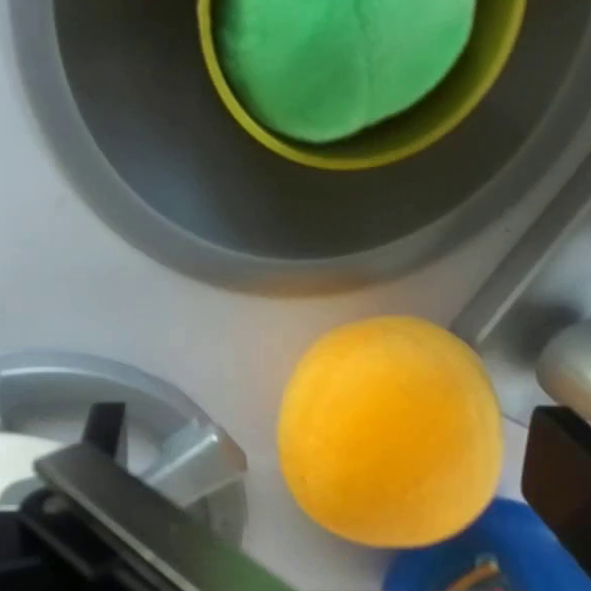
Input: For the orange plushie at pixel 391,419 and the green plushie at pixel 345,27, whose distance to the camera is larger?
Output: the orange plushie
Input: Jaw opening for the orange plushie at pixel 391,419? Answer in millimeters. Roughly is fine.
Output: 58 millimeters
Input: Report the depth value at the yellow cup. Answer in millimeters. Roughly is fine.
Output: 190 millimeters
